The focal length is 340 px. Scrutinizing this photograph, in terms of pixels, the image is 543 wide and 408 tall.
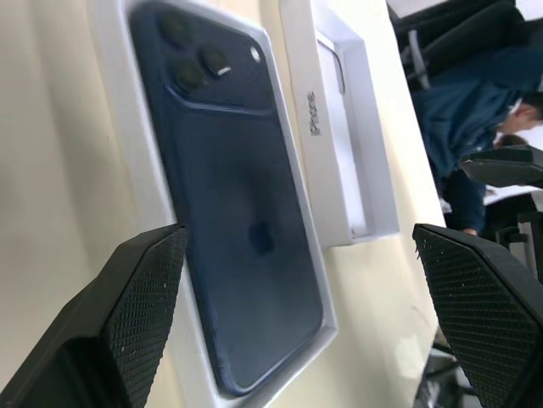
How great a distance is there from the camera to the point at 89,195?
0.122 metres

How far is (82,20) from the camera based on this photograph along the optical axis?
0.426ft

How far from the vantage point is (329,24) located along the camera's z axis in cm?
29.1

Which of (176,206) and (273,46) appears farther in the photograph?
(273,46)

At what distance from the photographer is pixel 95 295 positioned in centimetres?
6.3

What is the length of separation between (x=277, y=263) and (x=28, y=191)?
0.342 feet

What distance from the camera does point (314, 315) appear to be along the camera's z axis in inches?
7.09

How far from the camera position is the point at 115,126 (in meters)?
0.133

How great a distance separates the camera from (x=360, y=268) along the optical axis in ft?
0.929

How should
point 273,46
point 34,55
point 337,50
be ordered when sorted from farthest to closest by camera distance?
point 337,50, point 273,46, point 34,55

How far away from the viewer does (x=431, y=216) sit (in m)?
0.519

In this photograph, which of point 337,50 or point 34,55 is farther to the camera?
point 337,50

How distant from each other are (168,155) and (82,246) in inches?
1.76

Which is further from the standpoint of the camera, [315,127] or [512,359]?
[315,127]

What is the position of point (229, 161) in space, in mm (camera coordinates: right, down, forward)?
(-19, -20, 151)

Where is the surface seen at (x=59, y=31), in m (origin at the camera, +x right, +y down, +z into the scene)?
(-0.079, -0.065, 0.123)

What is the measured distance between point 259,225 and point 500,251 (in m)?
0.101

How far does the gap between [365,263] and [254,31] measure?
20.3 centimetres

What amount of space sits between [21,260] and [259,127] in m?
0.115

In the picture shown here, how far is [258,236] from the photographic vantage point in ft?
0.511

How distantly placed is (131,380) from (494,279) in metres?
0.074

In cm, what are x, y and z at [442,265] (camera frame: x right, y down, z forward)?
(4.4, 1.5, 8.6)

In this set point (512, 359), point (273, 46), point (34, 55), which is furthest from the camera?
point (273, 46)
